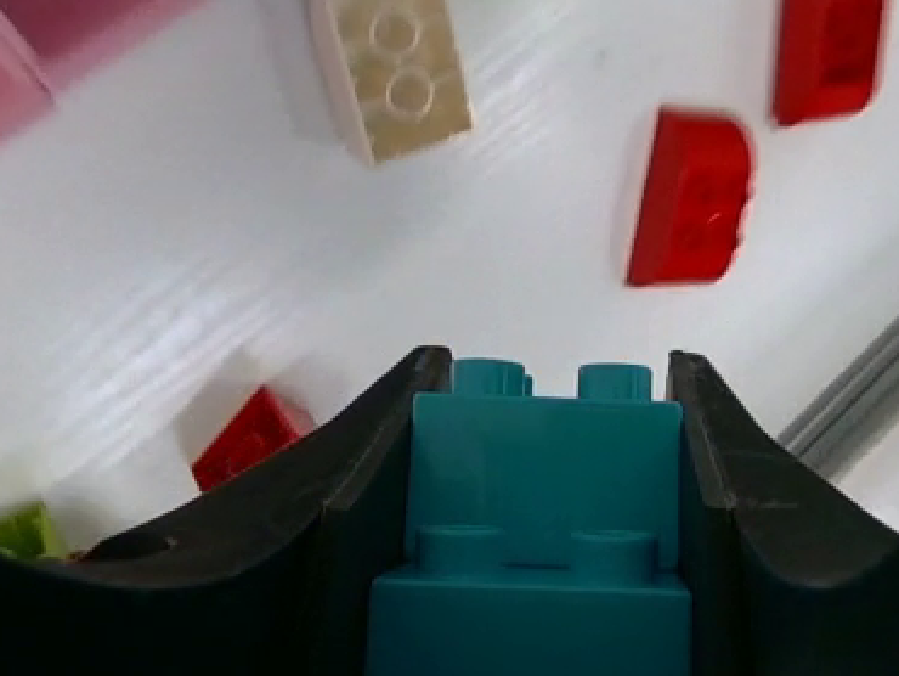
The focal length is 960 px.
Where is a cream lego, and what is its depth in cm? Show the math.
Location: (392, 59)
Opposite edges: (325, 78), (455, 48)
Size in pixels = sqrt((455 - 325)**2 + (78 - 48)**2) = 133 px
Actual size ~ 3.4 cm
Depth = focal length * actual size / size in pixels = 960 * 3.4 / 133 = 24.5 cm
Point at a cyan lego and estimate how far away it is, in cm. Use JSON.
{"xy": [526, 599], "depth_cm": 9.4}
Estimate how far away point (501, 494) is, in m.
0.108
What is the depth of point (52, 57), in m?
0.157
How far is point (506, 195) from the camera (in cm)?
29.7
